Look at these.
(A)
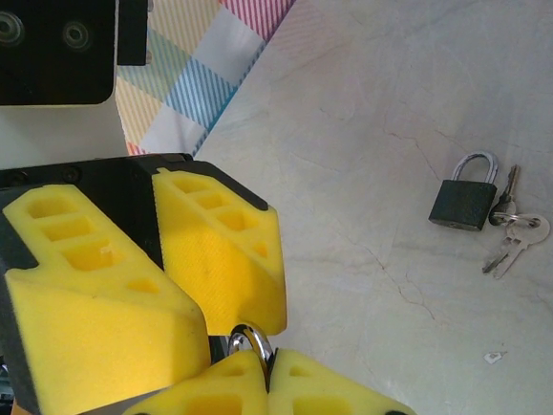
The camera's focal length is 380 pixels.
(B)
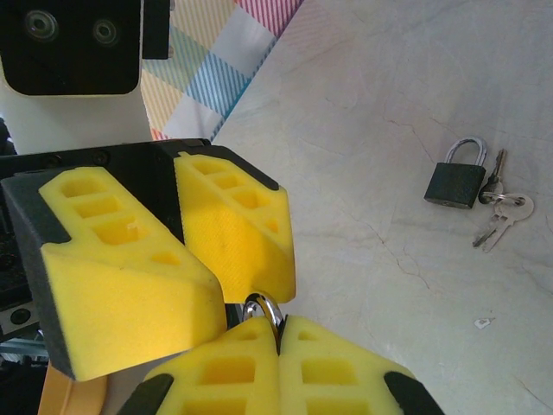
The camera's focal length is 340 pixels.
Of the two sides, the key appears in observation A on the right.
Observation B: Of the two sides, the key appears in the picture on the right.
